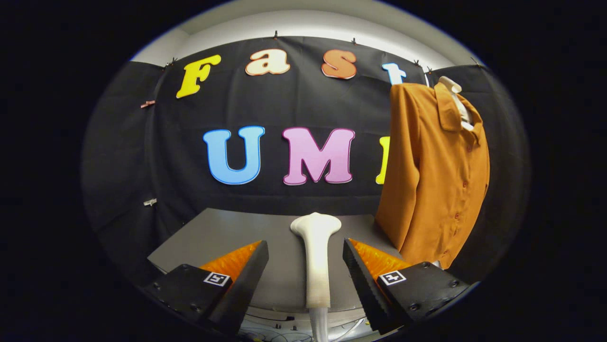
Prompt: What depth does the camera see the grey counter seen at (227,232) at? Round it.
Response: 33cm

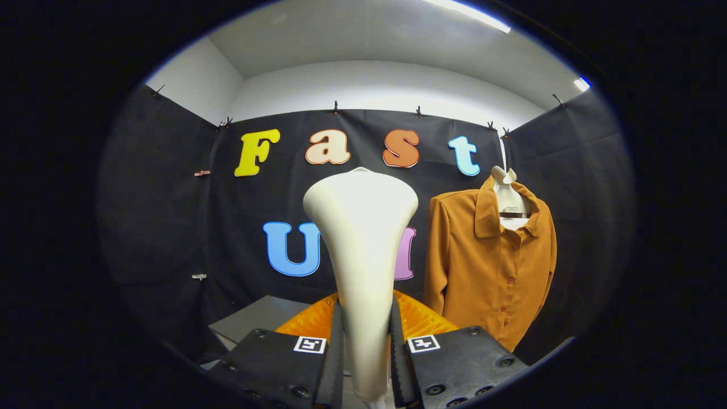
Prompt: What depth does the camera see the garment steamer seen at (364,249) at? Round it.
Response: 11cm

